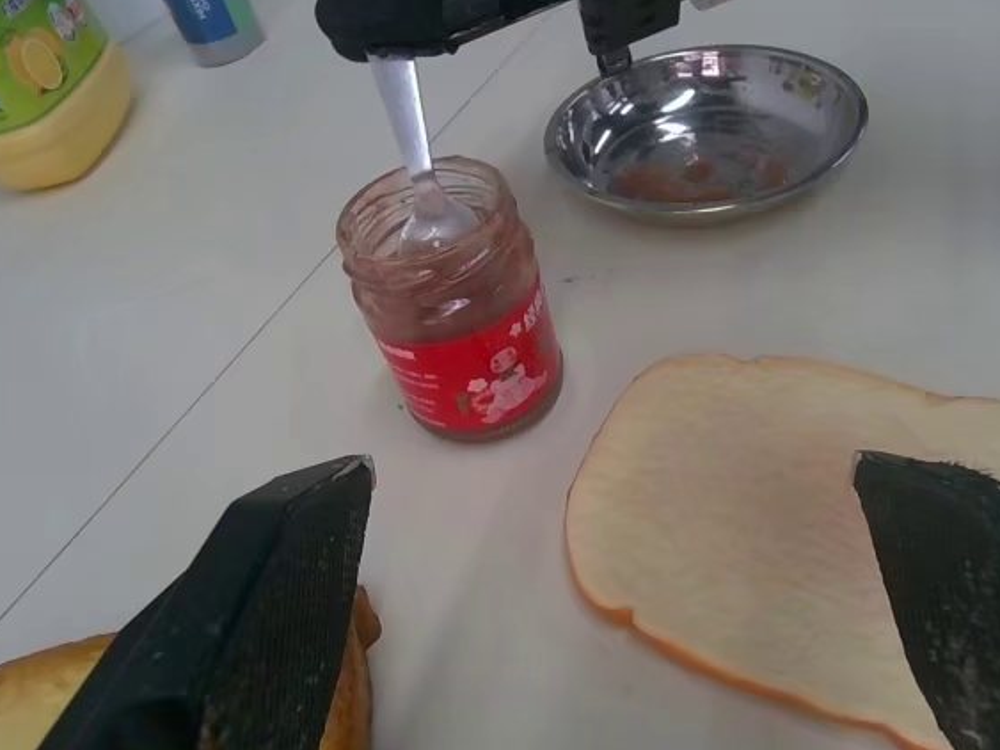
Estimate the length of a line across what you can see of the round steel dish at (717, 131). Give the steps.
Physical size ≈ 13.6 cm
Endpoints: (553, 165), (865, 102)
Size in the image = √((865 - 553)² + (165 - 102)²) = 318 px
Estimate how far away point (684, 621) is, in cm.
17.9
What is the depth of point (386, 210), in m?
0.20
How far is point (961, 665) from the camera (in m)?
0.08
